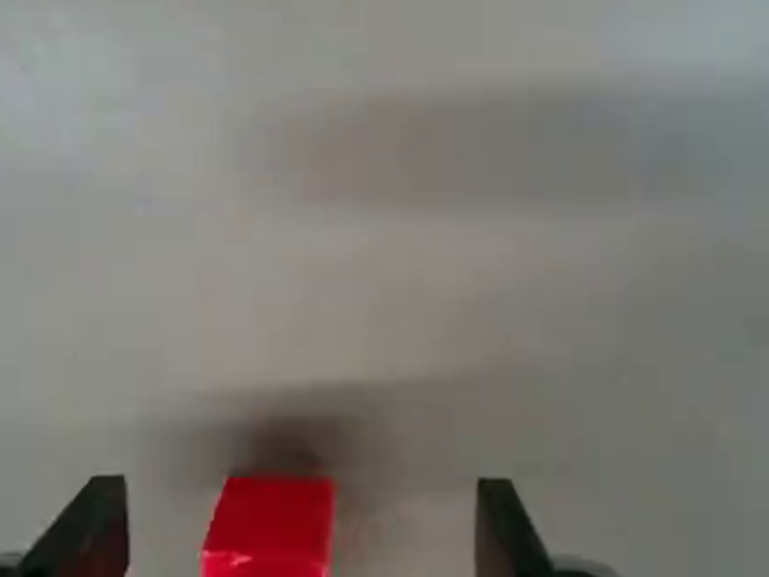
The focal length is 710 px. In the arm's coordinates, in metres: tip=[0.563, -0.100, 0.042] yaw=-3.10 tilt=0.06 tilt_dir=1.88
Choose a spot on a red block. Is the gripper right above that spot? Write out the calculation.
Red block: at (271, 576)
Going straight down, the gripper lands at: (311, 432)
Error right in the image ≈ -0.008 m
Error up in the image ≈ -0.019 m
Image right, in the arm's axes = (cos(yaw), sin(yaw)) = (cos(-3.10), sin(-3.10)) = (-0.999, -0.042)
Image up, in the arm's axes = (-sin(yaw), cos(yaw)) = (0.042, -0.999)
Move = error right × image right + error up × image up = -0.008 × (-0.999, -0.042) + (-0.019) × (0.042, -0.999) = (0.007, 0.019) m
Target = tip + move = (0.563, -0.100) + (0.007, 0.019) = (0.570, -0.081) m
Distance to move = √(0.007² + 0.019²) = 0.02025 m
Lined up (within 0.02 m)? 0.02025 ≥ 0.02, so no
